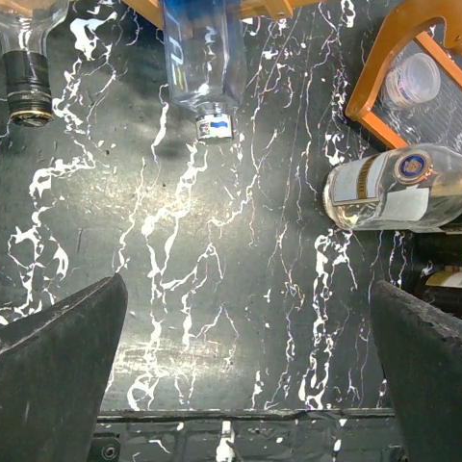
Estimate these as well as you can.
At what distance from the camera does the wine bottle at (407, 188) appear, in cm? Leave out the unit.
40.8
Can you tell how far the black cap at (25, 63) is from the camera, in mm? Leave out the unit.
286
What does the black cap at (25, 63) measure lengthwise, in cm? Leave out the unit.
5.1
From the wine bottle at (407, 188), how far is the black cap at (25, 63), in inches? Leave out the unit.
13.5
